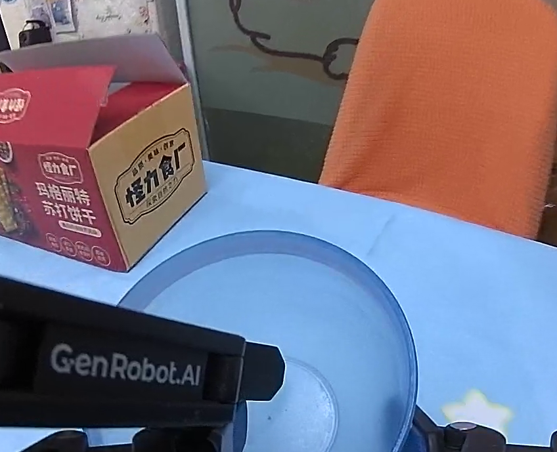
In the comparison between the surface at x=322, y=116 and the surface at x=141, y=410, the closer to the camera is the surface at x=141, y=410.
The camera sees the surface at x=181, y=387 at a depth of eight centimetres.
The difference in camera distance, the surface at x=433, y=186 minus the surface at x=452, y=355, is fifty-one centimetres.
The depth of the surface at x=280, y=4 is one hundred thirty-seven centimetres.
